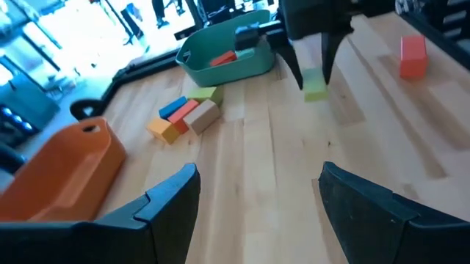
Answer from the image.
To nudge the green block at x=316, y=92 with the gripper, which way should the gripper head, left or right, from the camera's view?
right
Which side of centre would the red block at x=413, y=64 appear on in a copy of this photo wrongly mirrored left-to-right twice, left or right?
right
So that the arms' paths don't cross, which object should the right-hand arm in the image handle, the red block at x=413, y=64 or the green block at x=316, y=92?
the red block
